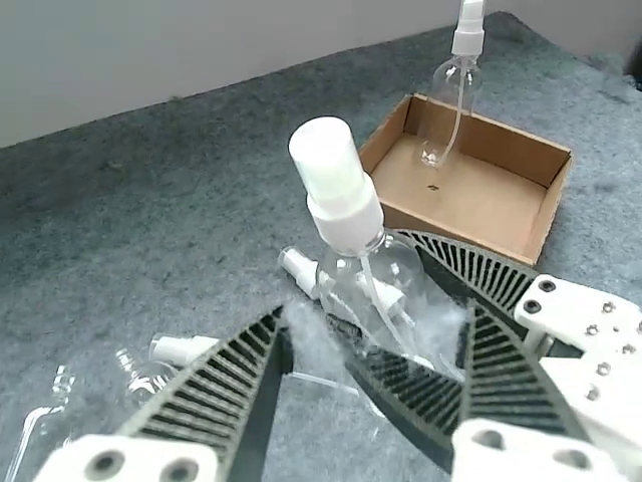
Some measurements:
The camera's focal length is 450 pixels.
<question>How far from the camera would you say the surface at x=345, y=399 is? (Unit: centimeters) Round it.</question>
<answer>28 centimeters</answer>
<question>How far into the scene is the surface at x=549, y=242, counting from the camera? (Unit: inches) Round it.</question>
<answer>15 inches</answer>
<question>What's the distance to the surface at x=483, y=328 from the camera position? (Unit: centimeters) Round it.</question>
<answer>11 centimeters</answer>
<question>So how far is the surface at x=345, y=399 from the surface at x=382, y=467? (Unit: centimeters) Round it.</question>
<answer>4 centimeters</answer>
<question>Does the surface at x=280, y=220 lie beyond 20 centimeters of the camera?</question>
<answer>Yes</answer>
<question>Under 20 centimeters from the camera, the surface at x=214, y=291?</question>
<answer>No</answer>
